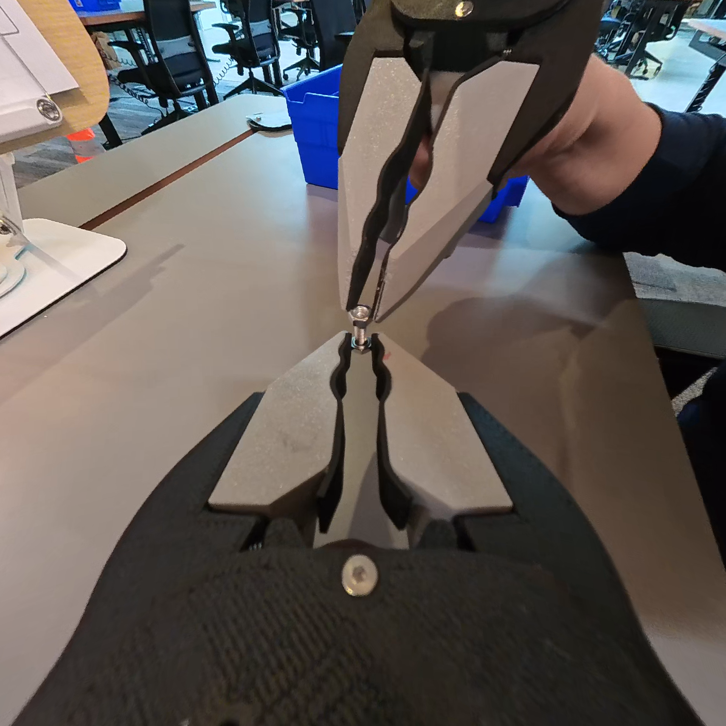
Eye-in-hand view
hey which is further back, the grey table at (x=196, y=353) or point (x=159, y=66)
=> Point (x=159, y=66).
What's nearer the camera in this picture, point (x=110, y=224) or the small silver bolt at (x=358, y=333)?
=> The small silver bolt at (x=358, y=333).
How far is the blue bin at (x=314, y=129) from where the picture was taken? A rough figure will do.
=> Approximately 366 millimetres.
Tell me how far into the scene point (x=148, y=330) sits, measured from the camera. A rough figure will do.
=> Approximately 259 millimetres.
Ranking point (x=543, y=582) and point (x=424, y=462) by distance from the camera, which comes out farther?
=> Point (x=424, y=462).
